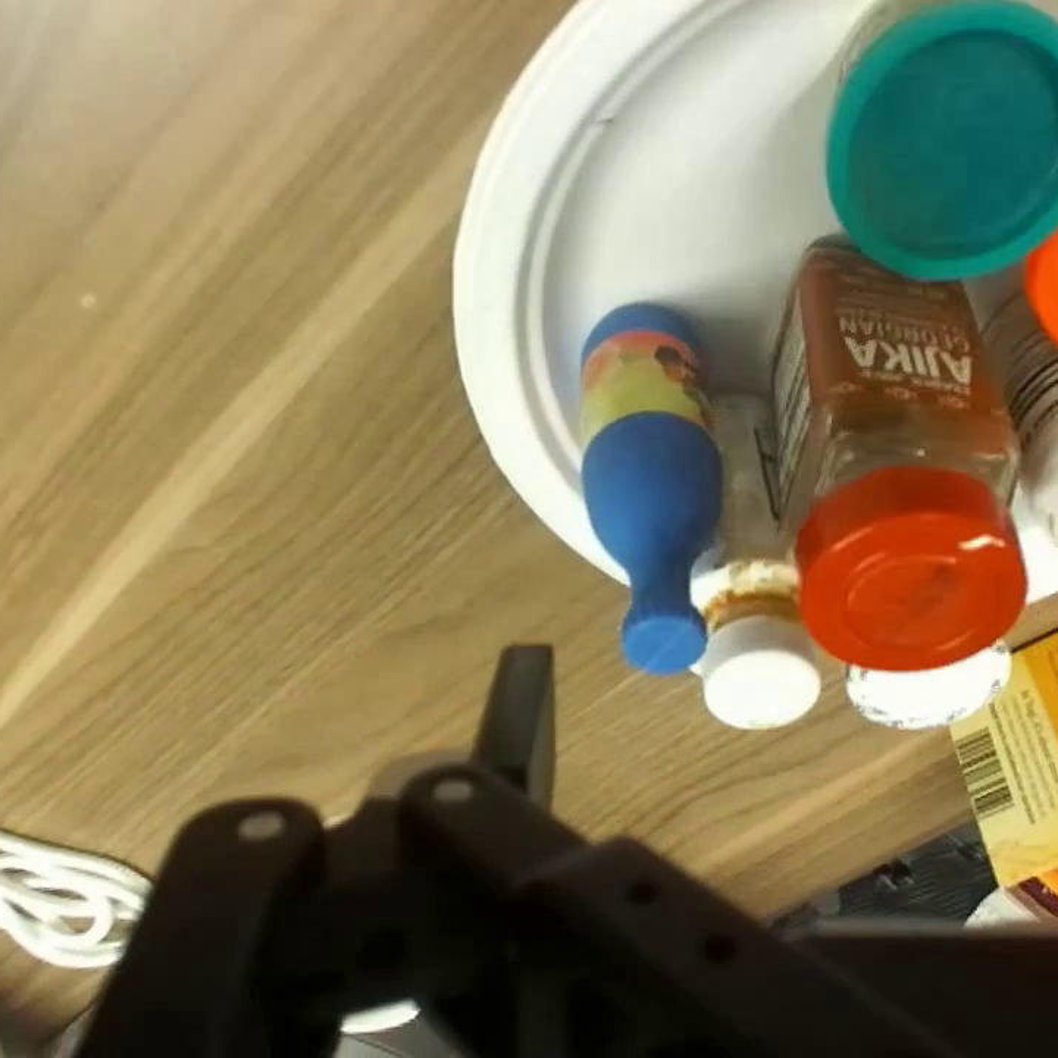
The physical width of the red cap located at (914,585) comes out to 4.1 cm.
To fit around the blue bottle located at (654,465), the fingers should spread 3.1 cm.
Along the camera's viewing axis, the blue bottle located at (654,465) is 23.3 cm out.
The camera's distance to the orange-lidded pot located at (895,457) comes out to 21.2 cm.
